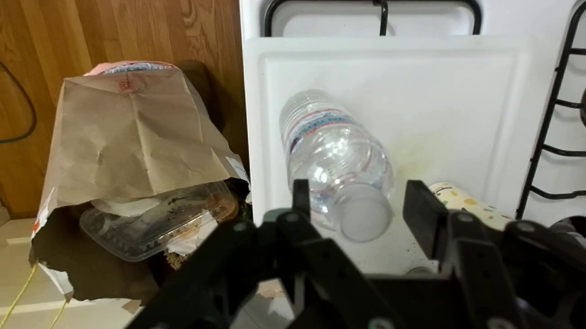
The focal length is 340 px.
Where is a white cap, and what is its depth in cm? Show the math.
Pixel: (363, 214)
Edge pixels: (346, 186), (377, 237)
Span in pixels = √((377 - 346)² + (237 - 186)²) = 60 px
Actual span ≈ 2.8 cm
Distance = focal length · actual span / span in pixels = 340 · 2.8 / 60 = 15.9 cm
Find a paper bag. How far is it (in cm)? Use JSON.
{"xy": [139, 145], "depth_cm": 50.7}
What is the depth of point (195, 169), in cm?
50.8
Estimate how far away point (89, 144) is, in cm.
49.1
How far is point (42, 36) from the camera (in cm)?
117.5
